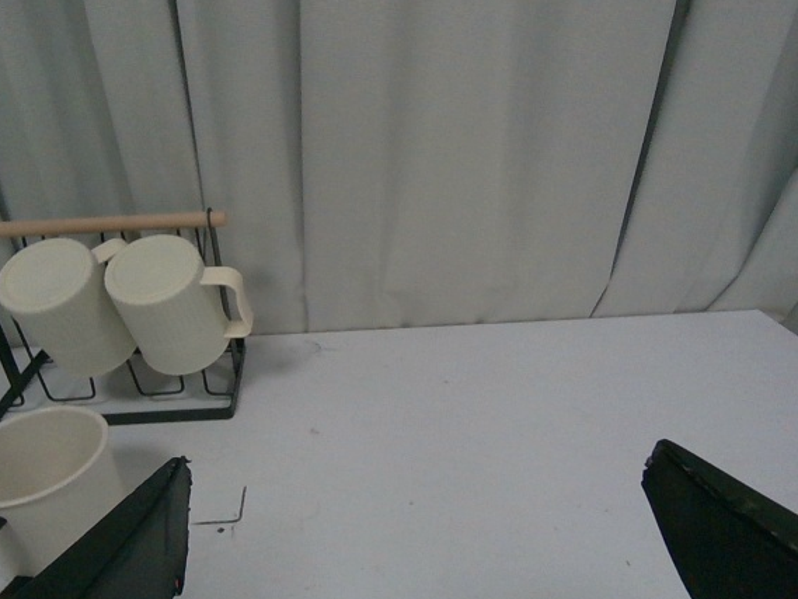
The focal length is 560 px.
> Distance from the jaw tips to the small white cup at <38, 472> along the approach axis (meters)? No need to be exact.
It's 0.22 m.
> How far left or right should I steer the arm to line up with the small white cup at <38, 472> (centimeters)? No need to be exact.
Just about 23 cm to the left.
